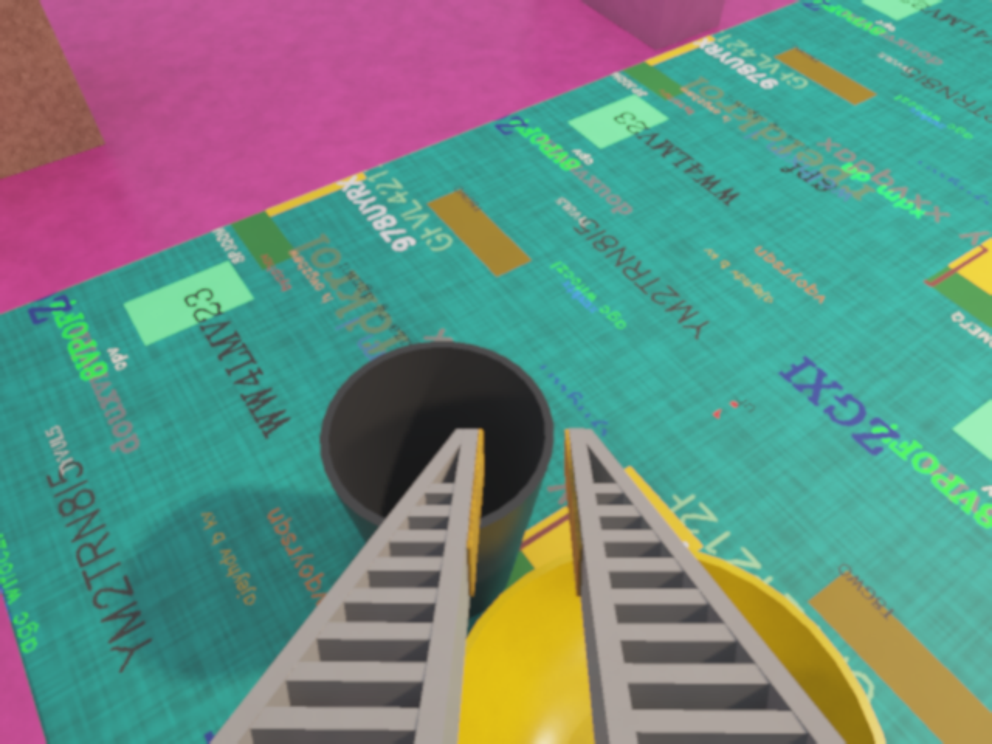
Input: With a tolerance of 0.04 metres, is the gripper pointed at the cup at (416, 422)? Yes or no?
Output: no
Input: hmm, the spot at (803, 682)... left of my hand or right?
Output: right
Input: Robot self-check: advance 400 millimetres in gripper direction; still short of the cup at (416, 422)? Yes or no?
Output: no
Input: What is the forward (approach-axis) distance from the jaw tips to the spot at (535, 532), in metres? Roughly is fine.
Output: 0.17 metres
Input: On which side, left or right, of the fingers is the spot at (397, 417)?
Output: left
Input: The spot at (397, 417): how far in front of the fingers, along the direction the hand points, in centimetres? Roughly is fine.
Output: 15 centimetres
